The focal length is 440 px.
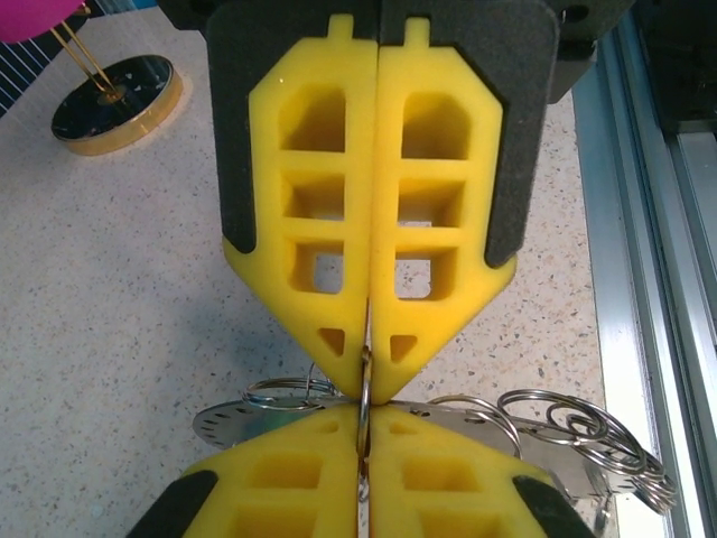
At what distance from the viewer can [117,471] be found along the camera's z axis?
271 mm

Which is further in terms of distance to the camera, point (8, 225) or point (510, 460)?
point (8, 225)

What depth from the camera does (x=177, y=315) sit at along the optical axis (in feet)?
1.071

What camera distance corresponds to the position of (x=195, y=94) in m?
0.494

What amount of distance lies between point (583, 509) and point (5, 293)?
472 millimetres

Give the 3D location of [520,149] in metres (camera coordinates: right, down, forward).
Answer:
(0.026, -0.019, 0.069)

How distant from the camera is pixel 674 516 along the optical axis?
19.7 centimetres

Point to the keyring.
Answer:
(583,432)

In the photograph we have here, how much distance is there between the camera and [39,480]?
0.280 meters

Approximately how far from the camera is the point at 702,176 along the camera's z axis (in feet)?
0.923

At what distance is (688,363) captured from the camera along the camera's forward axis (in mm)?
228

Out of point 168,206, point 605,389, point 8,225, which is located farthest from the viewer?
point 8,225

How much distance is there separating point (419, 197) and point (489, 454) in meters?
0.045

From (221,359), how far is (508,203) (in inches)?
10.40

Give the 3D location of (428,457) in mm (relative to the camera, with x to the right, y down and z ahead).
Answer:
(11, 31, 70)

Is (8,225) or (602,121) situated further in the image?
(8,225)

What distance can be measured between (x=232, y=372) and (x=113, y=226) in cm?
21.2

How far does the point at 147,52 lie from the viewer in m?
0.586
